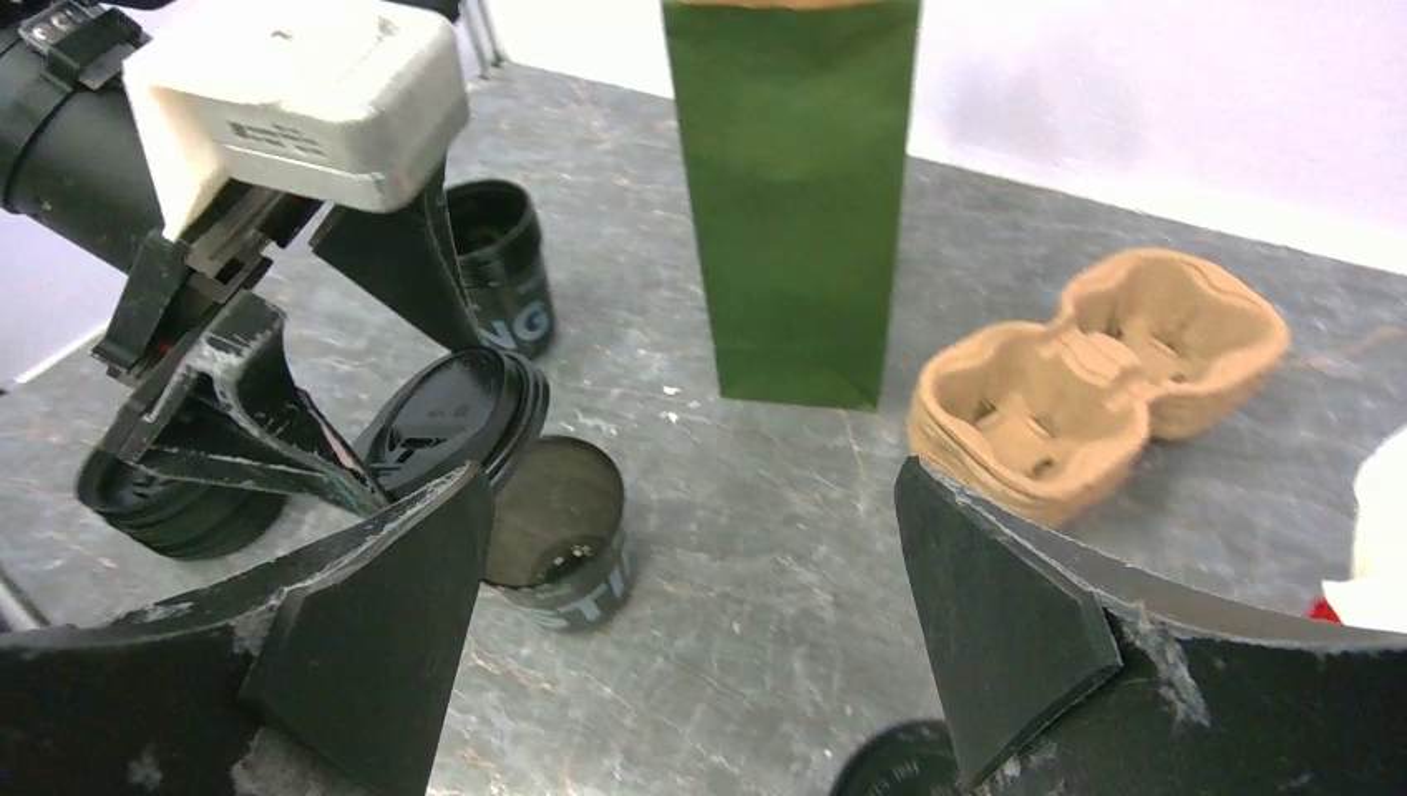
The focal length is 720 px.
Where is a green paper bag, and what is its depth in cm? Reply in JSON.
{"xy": [793, 67], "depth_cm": 31.5}
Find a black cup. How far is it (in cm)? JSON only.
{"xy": [500, 203], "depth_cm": 51.2}
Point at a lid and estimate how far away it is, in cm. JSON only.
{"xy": [901, 763], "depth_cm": 25.7}
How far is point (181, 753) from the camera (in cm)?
6.1
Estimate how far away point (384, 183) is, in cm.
14.2
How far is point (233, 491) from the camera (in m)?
0.443
